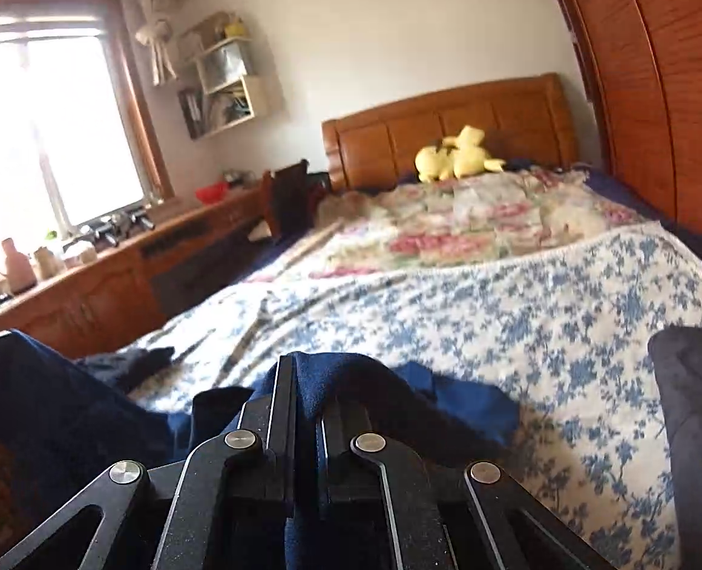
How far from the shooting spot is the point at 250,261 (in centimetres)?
183.4

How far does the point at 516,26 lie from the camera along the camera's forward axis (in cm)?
156.4

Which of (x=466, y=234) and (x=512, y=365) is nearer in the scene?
(x=512, y=365)

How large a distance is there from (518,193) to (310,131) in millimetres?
1396

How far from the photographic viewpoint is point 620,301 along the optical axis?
0.56 m

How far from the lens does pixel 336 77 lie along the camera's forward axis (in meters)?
2.04

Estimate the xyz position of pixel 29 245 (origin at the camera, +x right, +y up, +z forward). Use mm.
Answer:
(-1452, 168, 1227)

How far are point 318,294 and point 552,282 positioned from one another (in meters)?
0.61

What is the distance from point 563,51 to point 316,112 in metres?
1.59

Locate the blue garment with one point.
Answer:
[68,412]

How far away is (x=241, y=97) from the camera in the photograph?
2101mm

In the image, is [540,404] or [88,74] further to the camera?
[88,74]

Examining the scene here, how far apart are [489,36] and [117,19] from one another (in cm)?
230.5

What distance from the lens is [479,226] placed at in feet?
4.12

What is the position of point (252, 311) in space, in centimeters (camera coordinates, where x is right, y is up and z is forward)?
(-27.2, -7.4, 100.9)

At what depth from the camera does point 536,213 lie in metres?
1.18

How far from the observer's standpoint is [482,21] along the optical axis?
1618mm
